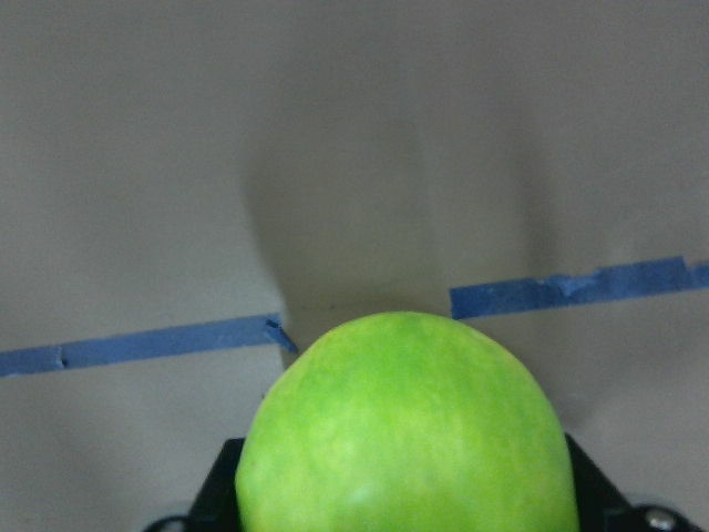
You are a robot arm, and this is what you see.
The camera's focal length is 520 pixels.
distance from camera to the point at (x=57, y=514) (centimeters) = 21
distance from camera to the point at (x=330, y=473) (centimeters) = 11
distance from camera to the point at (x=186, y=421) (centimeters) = 18
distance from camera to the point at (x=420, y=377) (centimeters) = 12
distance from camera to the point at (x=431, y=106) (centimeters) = 12
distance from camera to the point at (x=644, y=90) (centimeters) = 12
